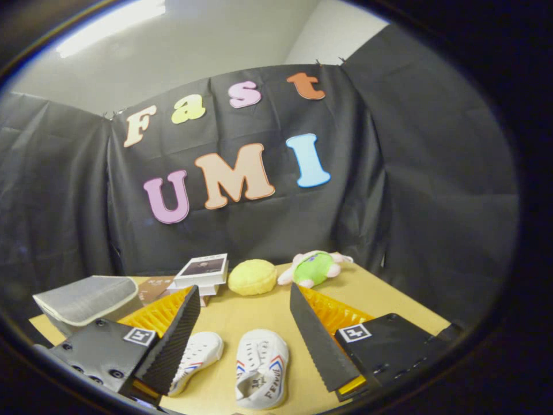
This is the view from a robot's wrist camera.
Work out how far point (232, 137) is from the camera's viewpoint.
Approximately 1047 mm.

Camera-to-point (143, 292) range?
The camera is 547 mm from point (143, 292).

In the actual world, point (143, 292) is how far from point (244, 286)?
Estimated: 439 mm.

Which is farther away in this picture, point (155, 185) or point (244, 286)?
Farther: point (155, 185)

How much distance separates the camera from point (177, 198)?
About 1036 mm from the camera.

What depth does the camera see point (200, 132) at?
About 1045 mm from the camera.

